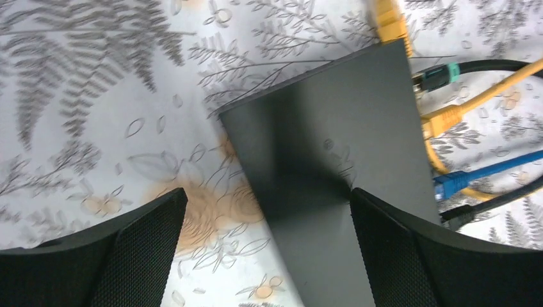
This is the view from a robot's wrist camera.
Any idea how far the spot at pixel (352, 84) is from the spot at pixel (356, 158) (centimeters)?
roughly 3.8 centimeters
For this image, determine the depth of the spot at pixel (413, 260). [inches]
roughly 3.3 inches
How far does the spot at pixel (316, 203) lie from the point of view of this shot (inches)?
roughly 5.8 inches
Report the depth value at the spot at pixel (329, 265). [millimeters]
roughly 161 millimeters
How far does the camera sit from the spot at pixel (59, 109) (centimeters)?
roughly 13.3 centimeters
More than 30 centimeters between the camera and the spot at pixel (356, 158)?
no
